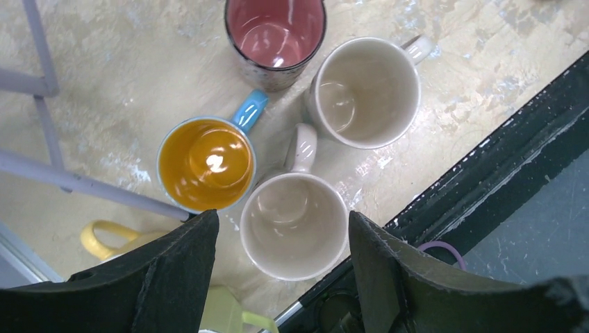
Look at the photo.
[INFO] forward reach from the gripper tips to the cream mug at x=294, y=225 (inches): 5
